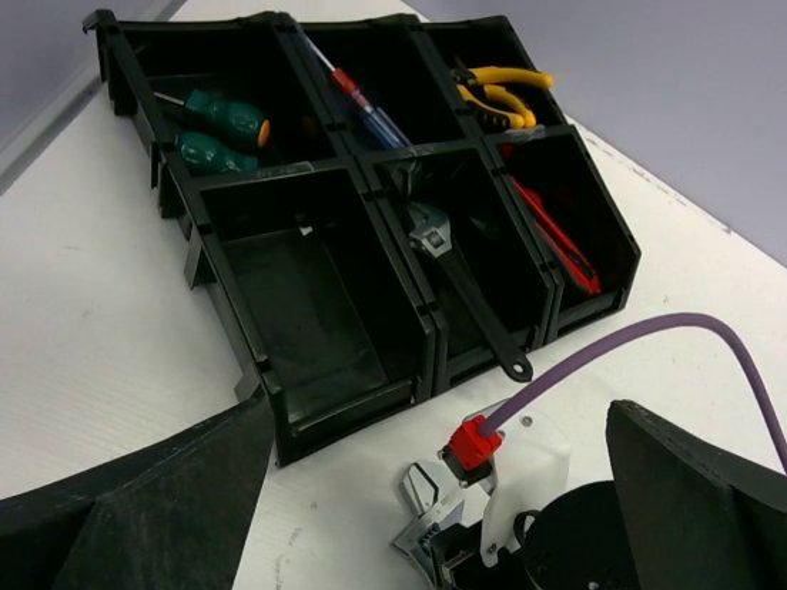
The gripper's remaining advance to be level with the dark-handled wrench at (456, 278) is 251 mm.
I need to move sideways to line up with the dark-handled wrench at (456, 278), and the move is 3 mm to the right.
